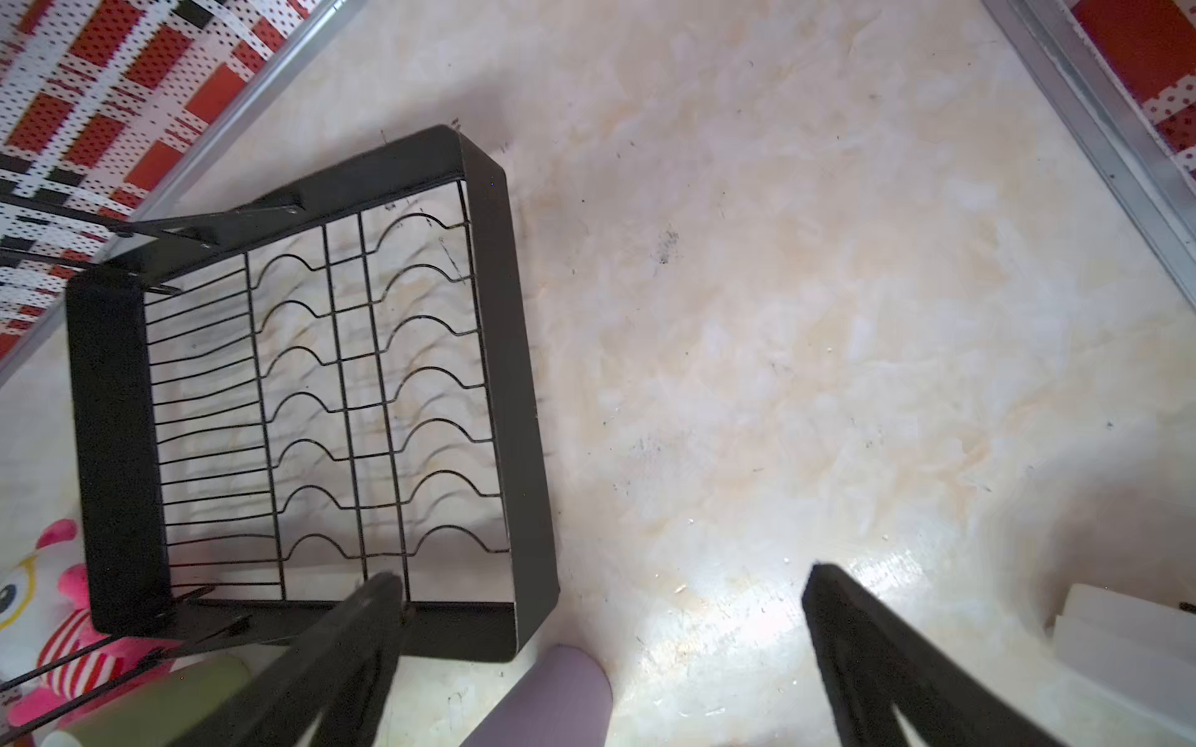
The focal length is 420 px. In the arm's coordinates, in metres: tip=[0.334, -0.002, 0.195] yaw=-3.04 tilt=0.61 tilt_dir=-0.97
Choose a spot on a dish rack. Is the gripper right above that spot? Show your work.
Dish rack: pixel (309, 431)
Going straight down, the gripper lands at: (696, 472)
Error right in the picture ≈ -0.311 m
Error up in the picture ≈ 0.017 m
Picture right, in the arm's axes = (cos(yaw), sin(yaw)) = (cos(-3.04), sin(-3.04)) = (-0.995, -0.101)
Picture up, in the arm's axes = (-sin(yaw), cos(yaw)) = (0.101, -0.995)
Move = error right × picture right + error up × picture up = -0.311 × (-0.995, -0.101) + 0.017 × (0.101, -0.995) = (0.311, 0.014) m
Target = tip + move = (0.334, -0.002) + (0.311, 0.014) = (0.645, 0.012) m
Length of the move = √(0.311² + 0.014²) = 0.311 m
Lined up (within 0.02 m)? 0.311 ≥ 0.02, so no
